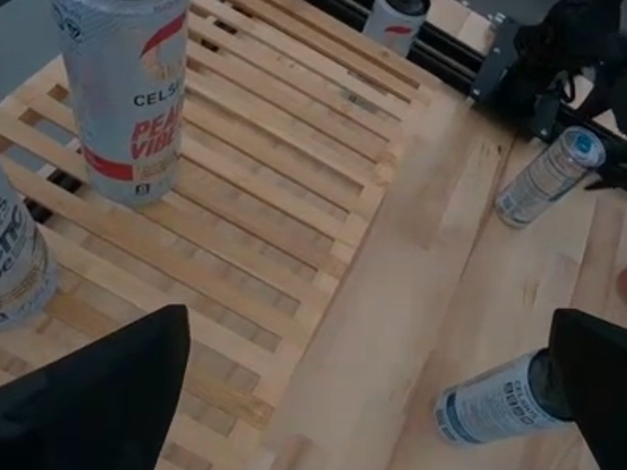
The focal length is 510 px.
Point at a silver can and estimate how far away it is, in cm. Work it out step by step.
Position in the image: (572, 157)
Opposite edges: (505, 222), (594, 136)
Size in the image = sqrt((594 - 505)^2 + (222 - 136)^2) = 124 px
Actual size ≈ 14.1 cm
Distance = focal length * actual size / size in the image = 510 * 14.1 / 124 = 58.0 cm
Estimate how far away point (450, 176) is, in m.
0.65
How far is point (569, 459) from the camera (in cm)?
52.2
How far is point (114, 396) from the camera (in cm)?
7.5
